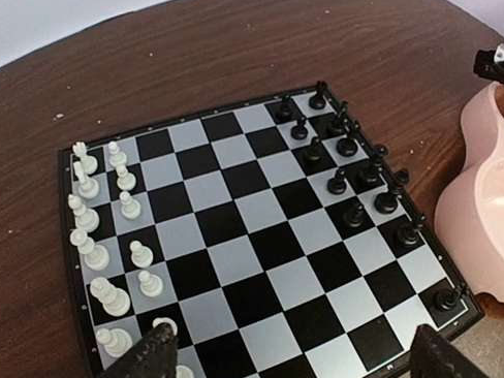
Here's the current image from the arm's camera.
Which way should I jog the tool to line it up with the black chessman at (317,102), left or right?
Right
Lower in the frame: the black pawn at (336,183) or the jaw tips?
The jaw tips
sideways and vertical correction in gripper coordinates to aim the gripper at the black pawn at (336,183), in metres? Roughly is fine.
Right by 0.03 m; down by 0.04 m
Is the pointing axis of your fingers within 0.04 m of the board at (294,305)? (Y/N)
N
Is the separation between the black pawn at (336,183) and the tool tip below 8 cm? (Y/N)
N
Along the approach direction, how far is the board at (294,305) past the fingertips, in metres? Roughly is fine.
0.10 m
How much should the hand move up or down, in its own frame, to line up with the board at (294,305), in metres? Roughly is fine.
Down by 0.09 m
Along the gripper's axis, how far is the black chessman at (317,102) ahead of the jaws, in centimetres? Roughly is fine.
27 cm
